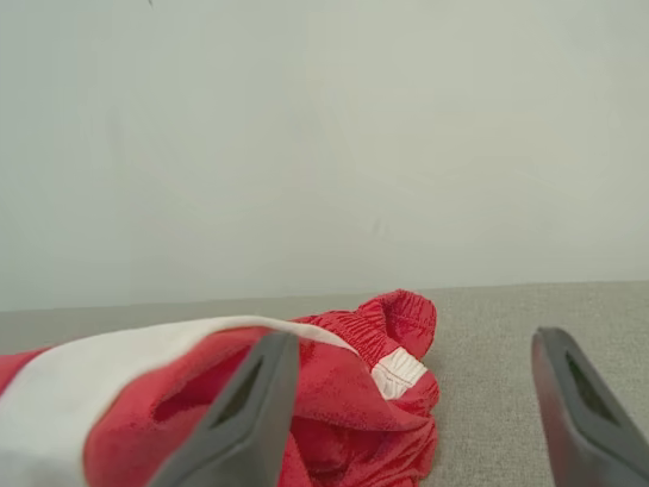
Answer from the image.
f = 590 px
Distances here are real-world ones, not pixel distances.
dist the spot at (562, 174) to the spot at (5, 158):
0.618 metres
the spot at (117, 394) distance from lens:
0.155 metres
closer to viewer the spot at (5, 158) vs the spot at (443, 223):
the spot at (443, 223)
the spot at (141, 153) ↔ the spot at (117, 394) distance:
0.576 metres
